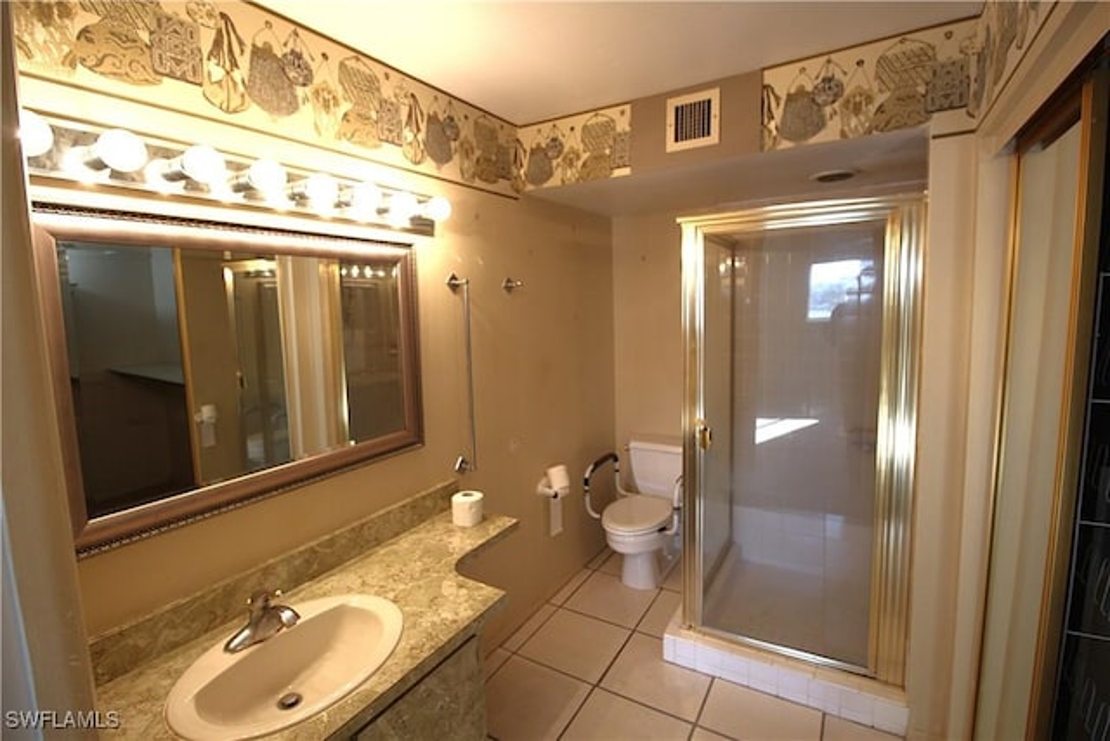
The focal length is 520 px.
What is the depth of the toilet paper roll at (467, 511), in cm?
191.4
